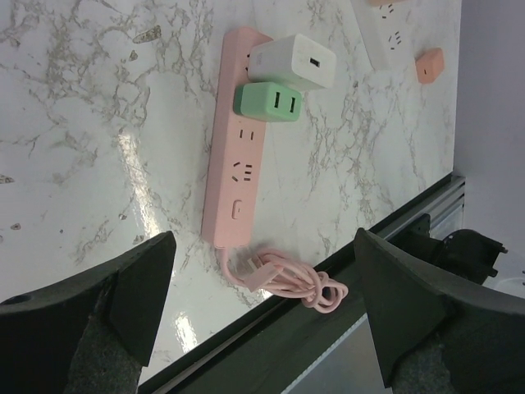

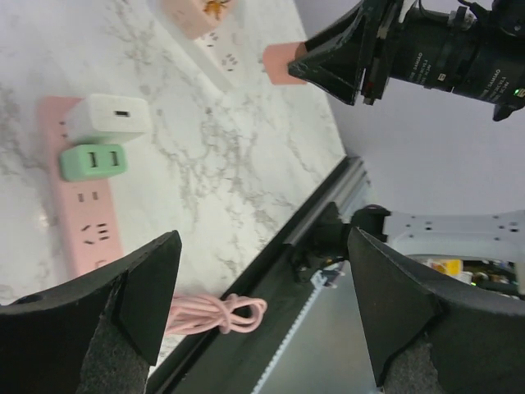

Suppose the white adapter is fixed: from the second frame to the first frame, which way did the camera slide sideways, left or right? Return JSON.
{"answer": "left"}
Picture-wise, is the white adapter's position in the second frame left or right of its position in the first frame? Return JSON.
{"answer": "left"}
